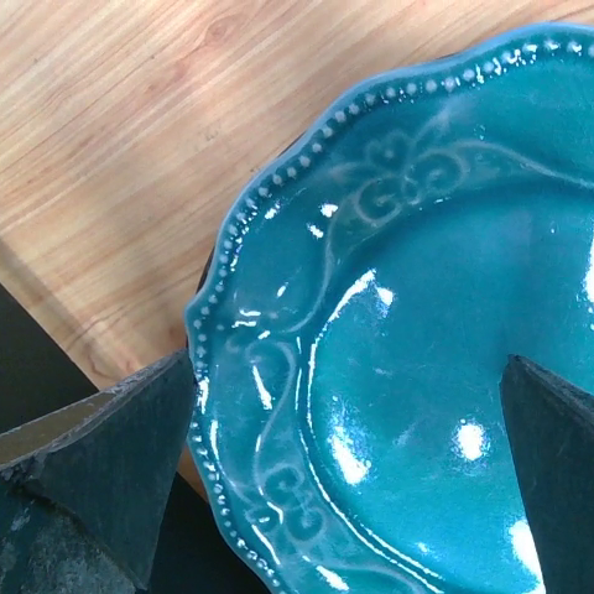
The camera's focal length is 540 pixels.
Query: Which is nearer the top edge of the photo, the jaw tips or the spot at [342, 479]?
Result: The jaw tips are nearer the top of the photo than the spot at [342, 479].
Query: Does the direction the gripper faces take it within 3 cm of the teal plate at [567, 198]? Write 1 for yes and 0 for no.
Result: 0
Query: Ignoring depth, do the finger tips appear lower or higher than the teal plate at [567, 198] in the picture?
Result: The finger tips are lower in the picture.
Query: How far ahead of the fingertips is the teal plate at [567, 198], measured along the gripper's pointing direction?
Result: The teal plate at [567, 198] is 0.028 m ahead.
